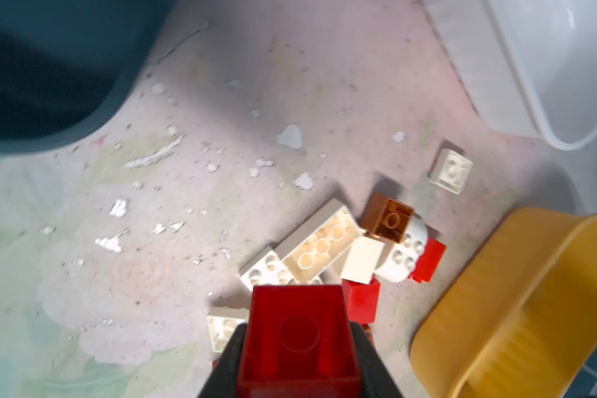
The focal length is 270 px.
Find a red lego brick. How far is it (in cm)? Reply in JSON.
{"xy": [303, 363], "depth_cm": 8.1}
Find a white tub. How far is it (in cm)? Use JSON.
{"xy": [552, 35], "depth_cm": 27.2}
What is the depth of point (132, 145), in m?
0.177
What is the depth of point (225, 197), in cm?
20.3
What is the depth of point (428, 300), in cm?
29.8
